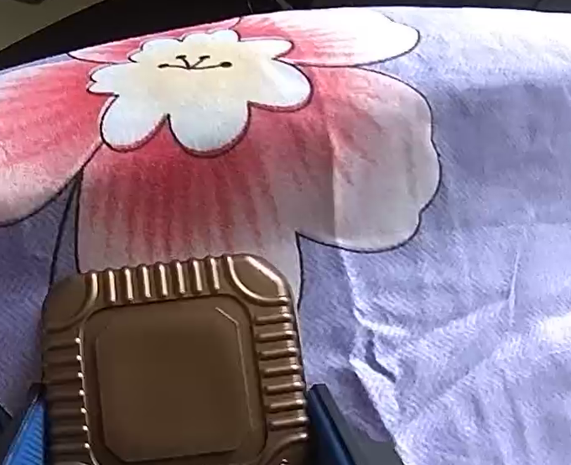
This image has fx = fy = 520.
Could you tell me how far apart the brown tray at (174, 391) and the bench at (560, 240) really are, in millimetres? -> approx. 143 mm
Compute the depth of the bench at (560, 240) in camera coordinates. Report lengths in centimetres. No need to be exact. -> approx. 17 cm
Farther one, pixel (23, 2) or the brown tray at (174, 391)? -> pixel (23, 2)
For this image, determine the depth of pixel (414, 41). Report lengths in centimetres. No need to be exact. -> approx. 16 cm
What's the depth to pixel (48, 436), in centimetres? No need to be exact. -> approx. 10 cm
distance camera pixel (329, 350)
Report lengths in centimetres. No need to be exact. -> approx. 14 cm
